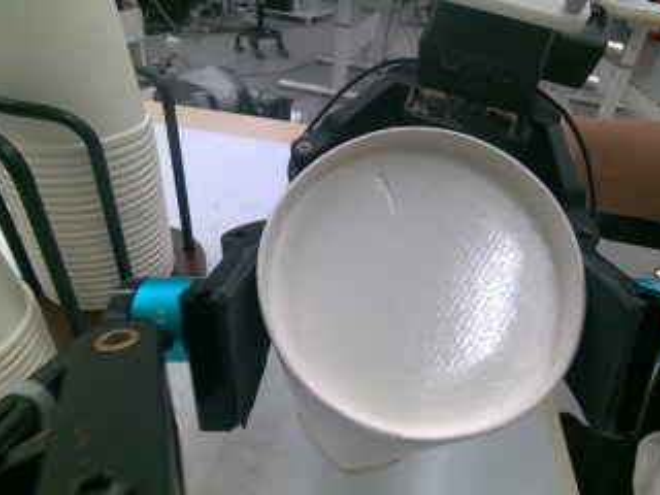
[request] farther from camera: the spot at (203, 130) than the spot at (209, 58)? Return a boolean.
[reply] false
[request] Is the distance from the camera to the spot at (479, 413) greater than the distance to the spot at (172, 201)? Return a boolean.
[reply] false
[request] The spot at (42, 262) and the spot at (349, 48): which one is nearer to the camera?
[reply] the spot at (42, 262)
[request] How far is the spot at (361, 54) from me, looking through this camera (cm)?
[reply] ~317.1 cm
